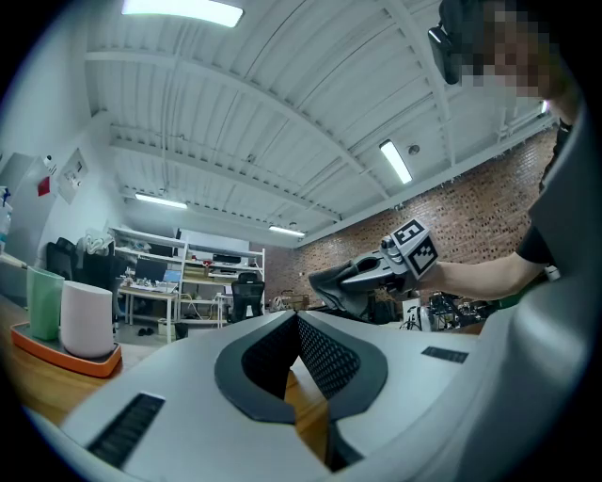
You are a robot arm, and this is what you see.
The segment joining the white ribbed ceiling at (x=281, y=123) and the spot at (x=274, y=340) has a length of 2.27 m.
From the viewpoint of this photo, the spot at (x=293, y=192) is 3.11 m away.
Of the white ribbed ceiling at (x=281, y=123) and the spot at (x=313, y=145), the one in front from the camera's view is the white ribbed ceiling at (x=281, y=123).
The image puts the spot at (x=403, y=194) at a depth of 2.83 m.
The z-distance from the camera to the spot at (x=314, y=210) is 3.63 m.
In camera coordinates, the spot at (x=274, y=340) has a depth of 0.08 m.
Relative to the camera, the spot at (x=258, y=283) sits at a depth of 2.06 m.
